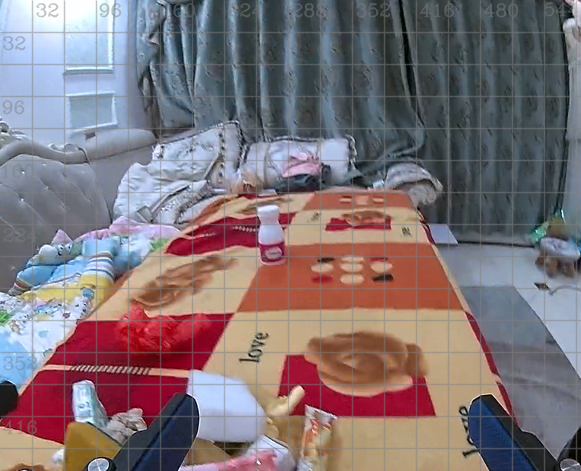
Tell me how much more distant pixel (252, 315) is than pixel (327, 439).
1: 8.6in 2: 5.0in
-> 1
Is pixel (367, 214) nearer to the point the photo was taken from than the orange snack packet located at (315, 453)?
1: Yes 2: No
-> 2
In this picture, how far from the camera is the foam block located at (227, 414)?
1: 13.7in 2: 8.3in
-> 2
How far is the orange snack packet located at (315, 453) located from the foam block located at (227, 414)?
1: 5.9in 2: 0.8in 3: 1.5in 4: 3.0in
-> 4
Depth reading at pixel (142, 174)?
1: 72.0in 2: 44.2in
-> 1
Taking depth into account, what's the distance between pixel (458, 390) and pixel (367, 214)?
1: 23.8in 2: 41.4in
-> 1
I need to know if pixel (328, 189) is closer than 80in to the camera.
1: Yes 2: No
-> 1
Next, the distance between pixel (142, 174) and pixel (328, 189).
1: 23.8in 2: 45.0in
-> 2
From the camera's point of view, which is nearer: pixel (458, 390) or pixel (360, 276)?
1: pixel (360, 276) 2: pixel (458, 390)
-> 2
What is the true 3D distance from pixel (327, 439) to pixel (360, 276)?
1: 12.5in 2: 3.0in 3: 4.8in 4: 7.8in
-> 1
